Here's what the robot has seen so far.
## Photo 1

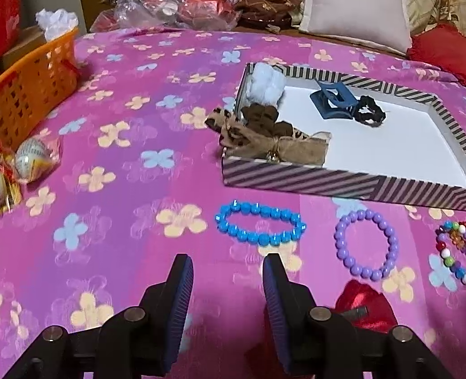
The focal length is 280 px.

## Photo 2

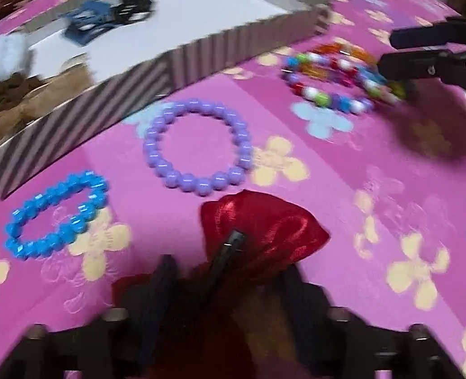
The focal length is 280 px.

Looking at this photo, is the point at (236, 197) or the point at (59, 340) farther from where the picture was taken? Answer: point at (236, 197)
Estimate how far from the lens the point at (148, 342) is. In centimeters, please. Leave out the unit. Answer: 7
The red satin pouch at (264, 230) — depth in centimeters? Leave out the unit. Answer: 12
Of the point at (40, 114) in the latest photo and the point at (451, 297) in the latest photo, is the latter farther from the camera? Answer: no
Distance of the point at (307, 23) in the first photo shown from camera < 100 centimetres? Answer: yes
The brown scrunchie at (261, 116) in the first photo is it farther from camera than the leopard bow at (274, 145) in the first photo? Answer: yes
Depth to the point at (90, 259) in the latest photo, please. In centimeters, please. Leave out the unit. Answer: 13
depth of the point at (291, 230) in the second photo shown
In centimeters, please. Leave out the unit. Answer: 12
